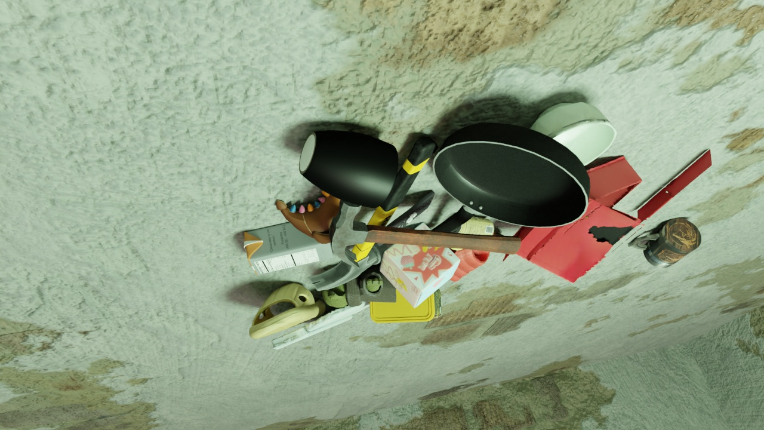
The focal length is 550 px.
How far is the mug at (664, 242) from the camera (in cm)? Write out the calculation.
Opposite edges: (644, 256), (696, 226)
Actual size parallel to the image plane ≈ 13.6 cm
Size in the image = sqrt((696 - 644)^2 + (256 - 226)^2) = 60 px
Distance from the camera = focal length * actual size / size in the image = 550 * 13.6 / 60 = 124.7 cm
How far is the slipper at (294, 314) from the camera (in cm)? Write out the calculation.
Opposite edges: (249, 333), (324, 304)
Actual size parallel to the image plane ≈ 15.4 cm
Size in the image = sqrt((324 - 249)^2 + (333 - 304)^2) = 80 px
Distance from the camera = focal length * actual size / size in the image = 550 * 15.4 / 80 = 105.9 cm
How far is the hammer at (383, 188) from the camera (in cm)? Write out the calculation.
Opposite edges: (330, 130), (330, 289)
Actual size parallel to the image plane ≈ 23.4 cm
Size in the image = 289 - 130 = 159 px
Distance from the camera = focal length * actual size / size in the image = 550 * 23.4 / 159 = 80.9 cm
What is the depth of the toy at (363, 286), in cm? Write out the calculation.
Opposite edges: (321, 296), (395, 288)
Actual size parallel to the image plane ≈ 13.7 cm
Size in the image = sqrt((395 - 321)^2 + (296 - 288)^2) = 74 px
Distance from the camera = focal length * actual size / size in the image = 550 * 13.7 / 74 = 101.8 cm
